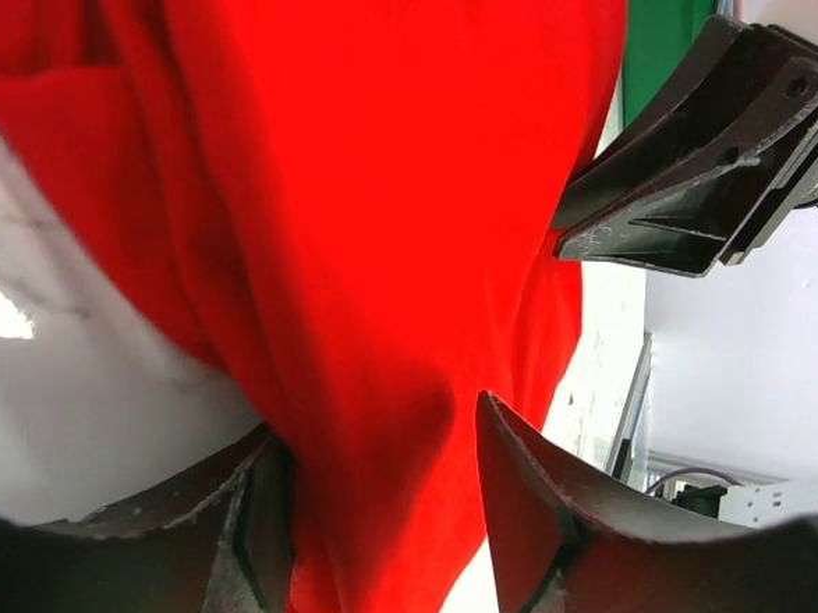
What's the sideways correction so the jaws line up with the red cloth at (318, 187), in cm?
left 1.3 centimeters
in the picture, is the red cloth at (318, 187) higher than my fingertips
yes
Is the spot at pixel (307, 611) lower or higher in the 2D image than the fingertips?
lower
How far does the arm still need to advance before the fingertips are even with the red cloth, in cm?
1.0 centimeters
